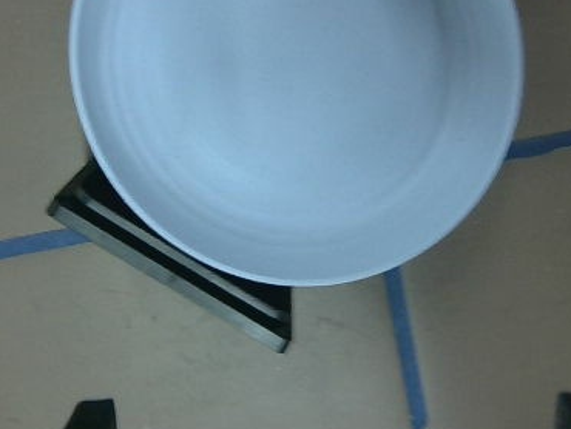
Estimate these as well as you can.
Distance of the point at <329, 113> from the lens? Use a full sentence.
Looking through the camera, the point at <329, 113> is about 354 mm away.
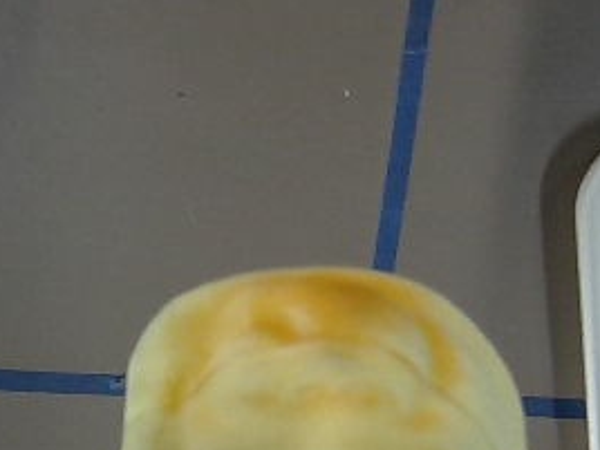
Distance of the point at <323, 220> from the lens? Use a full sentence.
Looking through the camera, the point at <323, 220> is about 437 mm away.
